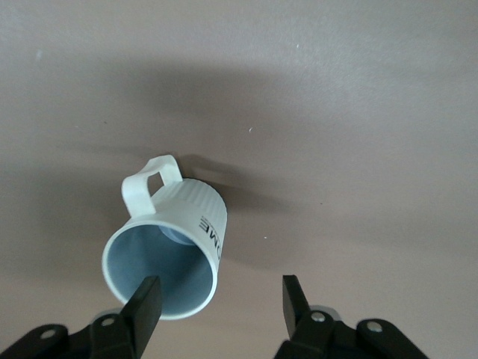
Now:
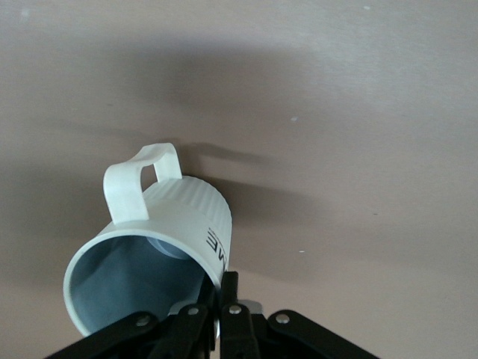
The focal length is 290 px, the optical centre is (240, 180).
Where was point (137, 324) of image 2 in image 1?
on the gripper
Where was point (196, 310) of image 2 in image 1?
on the gripper
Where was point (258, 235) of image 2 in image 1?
[247, 225]
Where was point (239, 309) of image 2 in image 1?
on the gripper
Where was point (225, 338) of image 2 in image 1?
on the gripper
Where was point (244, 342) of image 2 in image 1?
on the gripper
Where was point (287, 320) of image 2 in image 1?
on the gripper
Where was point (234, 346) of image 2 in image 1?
on the gripper
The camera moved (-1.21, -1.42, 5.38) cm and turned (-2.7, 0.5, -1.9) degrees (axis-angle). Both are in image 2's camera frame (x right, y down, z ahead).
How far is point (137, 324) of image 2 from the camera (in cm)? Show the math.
Same point in image 1: it moves with the camera, so can't triangulate
Depth by eye ~ 10.6 cm
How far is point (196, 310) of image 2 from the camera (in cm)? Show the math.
Same point in image 1: it moves with the camera, so can't triangulate
Depth by eye ~ 11.7 cm
